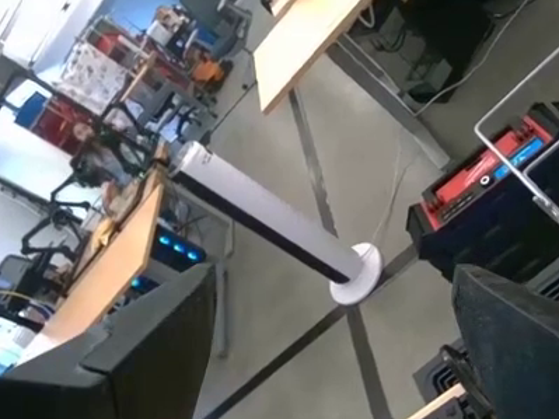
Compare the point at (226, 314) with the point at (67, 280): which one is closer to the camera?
the point at (226, 314)
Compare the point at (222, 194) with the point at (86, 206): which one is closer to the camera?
the point at (222, 194)
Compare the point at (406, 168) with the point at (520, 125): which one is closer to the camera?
the point at (520, 125)
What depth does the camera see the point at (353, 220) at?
roughly 2.20 m
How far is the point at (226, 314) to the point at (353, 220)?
roughly 1.03 m
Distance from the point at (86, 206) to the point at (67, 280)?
roughly 0.55 m
